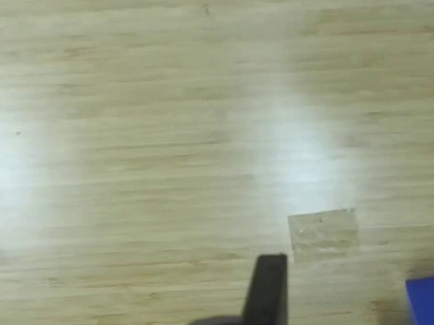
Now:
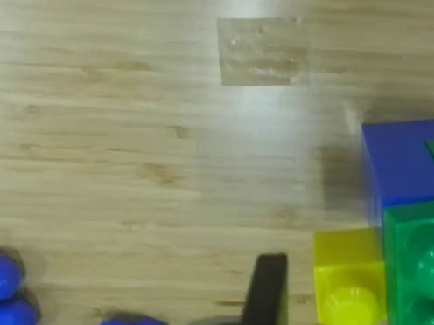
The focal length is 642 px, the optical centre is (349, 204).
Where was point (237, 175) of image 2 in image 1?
out of view
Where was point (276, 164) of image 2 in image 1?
[341, 318]
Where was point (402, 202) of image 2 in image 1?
out of view
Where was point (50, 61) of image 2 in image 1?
[166, 260]
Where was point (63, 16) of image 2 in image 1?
[174, 227]
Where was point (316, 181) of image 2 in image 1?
out of view
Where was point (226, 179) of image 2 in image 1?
out of view
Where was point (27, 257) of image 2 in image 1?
out of view
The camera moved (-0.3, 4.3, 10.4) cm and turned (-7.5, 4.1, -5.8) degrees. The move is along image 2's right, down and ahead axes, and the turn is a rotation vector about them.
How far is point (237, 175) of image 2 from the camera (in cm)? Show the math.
In image 1: out of view, so can't triangulate
Depth ~ 38.1 cm
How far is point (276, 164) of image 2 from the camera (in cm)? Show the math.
In image 1: (341, 318)
Lens distortion: small
Corrected for the turn = (341, 318) rotated by (7.5, -4.1, 5.8) degrees = (288, 230)
Shift in y = 230 - 164 = 66 px
Pixels from centre = 230 - 204 = 26 px
Depth = (focal length * move down - pixels from centre * move ahead) / shift = (642 * 4.3 - 26 * 10.4) / 66 = (2760.6 - 270.4) / 66 = 2490.2 / 66 = 37.7 cm
